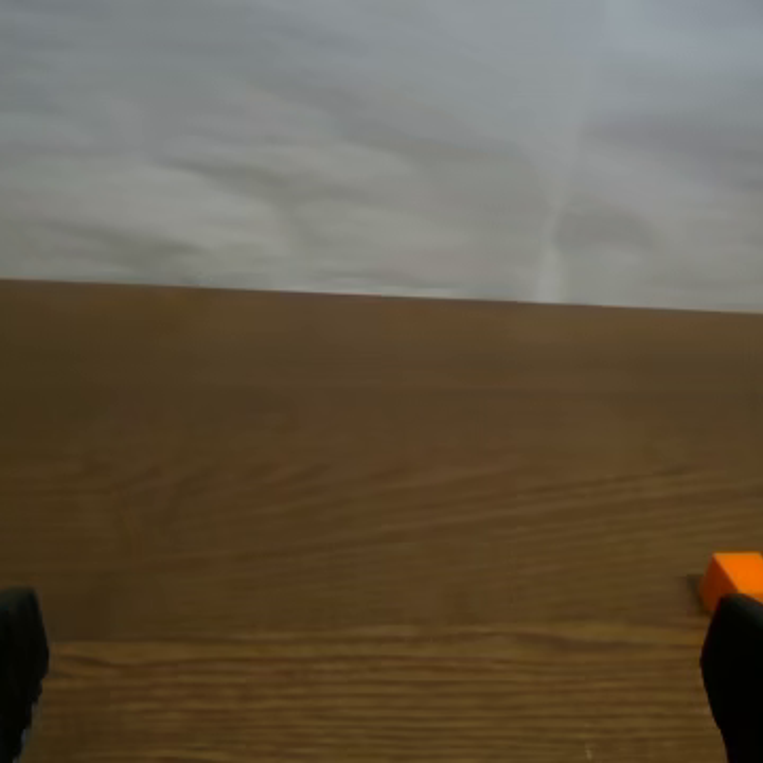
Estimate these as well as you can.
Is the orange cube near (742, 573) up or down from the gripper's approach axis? You'd move down.
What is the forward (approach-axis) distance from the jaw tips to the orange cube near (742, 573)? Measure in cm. 19.6 cm forward.
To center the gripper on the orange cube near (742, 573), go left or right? Should be right.
